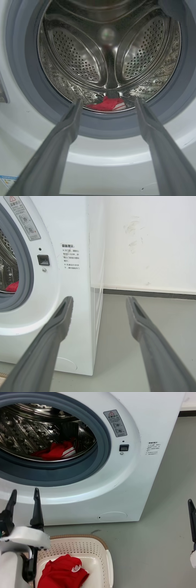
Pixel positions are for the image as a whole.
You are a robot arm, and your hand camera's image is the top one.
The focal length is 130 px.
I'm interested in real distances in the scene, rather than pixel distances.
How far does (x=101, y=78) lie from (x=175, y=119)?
1.398 feet

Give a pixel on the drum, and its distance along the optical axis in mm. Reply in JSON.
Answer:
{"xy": [107, 54], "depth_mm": 581}

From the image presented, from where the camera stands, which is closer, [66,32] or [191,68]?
[191,68]

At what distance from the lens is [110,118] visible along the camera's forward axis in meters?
0.356

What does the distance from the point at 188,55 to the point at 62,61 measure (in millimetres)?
516

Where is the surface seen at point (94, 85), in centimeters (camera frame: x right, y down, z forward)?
(-1.7, -6.2, 67.6)

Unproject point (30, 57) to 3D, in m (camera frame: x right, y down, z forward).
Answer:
(-0.119, -0.072, 0.248)

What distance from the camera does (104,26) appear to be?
0.517 meters

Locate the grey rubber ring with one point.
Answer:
[107, 122]

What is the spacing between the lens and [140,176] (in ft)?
1.265

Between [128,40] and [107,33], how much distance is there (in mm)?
92

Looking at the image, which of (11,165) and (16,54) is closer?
(16,54)

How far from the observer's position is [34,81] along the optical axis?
0.260 m

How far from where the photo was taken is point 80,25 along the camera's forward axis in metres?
0.521

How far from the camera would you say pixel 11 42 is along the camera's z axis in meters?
0.212

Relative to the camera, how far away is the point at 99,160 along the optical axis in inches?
14.07

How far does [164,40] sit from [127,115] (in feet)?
1.313

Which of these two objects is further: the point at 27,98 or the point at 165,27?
the point at 165,27

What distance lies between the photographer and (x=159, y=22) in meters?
0.502
